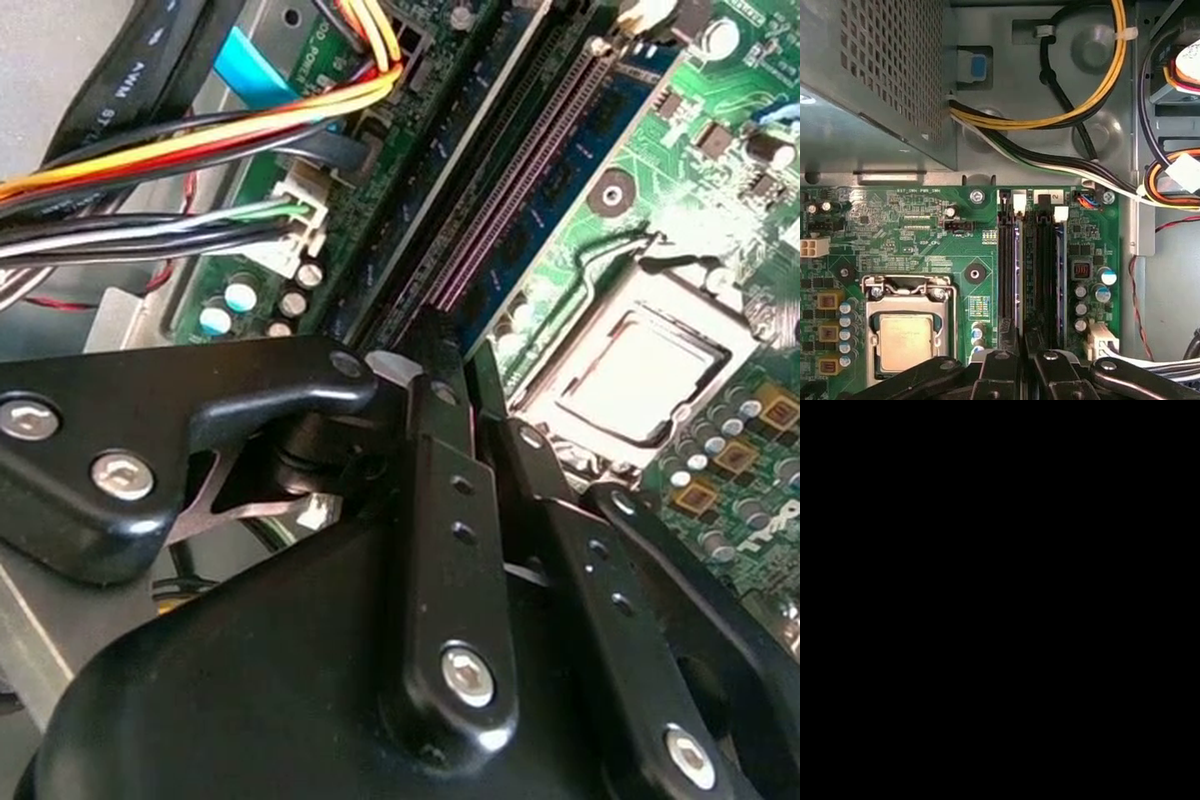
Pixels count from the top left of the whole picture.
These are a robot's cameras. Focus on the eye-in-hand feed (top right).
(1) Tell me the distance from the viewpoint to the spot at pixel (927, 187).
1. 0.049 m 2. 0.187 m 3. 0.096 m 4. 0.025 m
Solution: 2. 0.187 m
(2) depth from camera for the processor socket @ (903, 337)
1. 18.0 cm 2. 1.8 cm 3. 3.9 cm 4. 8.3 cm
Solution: 1. 18.0 cm
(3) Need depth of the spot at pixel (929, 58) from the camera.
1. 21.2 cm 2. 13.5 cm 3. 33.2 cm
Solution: 2. 13.5 cm
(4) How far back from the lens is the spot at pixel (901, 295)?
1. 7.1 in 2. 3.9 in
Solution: 1. 7.1 in
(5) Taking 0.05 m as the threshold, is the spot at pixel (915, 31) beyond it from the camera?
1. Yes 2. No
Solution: 1. Yes
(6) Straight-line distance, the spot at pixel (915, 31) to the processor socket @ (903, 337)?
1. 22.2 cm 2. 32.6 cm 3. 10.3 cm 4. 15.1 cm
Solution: 4. 15.1 cm
